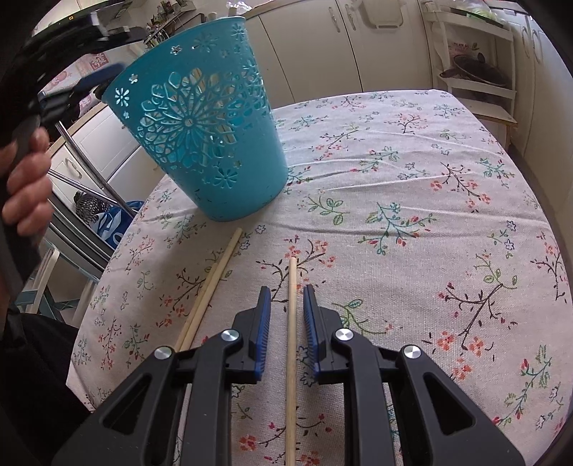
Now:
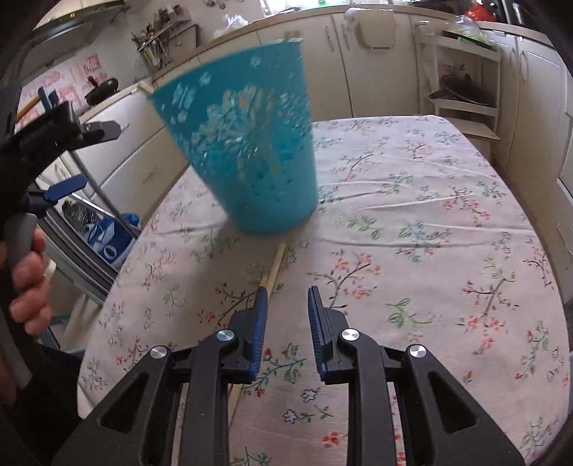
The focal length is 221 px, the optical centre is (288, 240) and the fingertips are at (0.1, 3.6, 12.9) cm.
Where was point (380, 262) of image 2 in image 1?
[336, 252]
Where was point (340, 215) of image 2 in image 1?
[304, 198]
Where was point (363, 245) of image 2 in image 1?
[321, 231]
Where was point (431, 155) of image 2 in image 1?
[424, 129]
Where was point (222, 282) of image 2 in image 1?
[183, 268]
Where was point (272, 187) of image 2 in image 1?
[223, 171]
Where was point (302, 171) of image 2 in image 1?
[261, 153]
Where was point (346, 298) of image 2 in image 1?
[288, 292]
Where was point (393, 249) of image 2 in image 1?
[355, 237]
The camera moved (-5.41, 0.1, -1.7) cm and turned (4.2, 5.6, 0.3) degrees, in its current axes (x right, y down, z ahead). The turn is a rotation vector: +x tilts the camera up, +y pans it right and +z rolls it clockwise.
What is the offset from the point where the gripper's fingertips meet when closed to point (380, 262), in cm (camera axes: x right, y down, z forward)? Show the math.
Match in image 1: (336, 252)
Lens distortion: too large to triangulate
Depth by eye ≈ 16.1 cm
Right of the camera ≈ 7.2 cm
Down from the camera ≈ 1.8 cm
Offset = (right, down, depth) - fingertips = (7.2, 1.8, 16.1) - (0.1, 3.6, 12.9) = (7.1, -1.8, 3.2) cm
Between the fingers? no
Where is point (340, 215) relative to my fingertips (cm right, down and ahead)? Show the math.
Match in image 1: (304, 198)
Lens distortion: small
Corrected for the turn = (304, 198) rotated by (-4.2, -5.6, -0.3) degrees = (282, 215)
Parallax in x = 282 - 340 = -58 px
Pixels from centre = 282 - 288 = -6 px
Depth = (focal length × move right - pixels from centre × move ahead) / parallax = (221 × (-5.41) - (-6) × (-1.7)) / (-58) = (-1195.61 - 10.2) / (-58) = -1205.81 / (-58) = 20.8 cm
Right of the camera ≈ 5.1 cm
Down from the camera ≈ -2.3 cm
Offset = (right, down, depth) - fingertips = (5.1, -2.3, 20.8) - (0.1, 3.6, 12.9) = (5.0, -5.9, 7.9) cm
Between the fingers? no
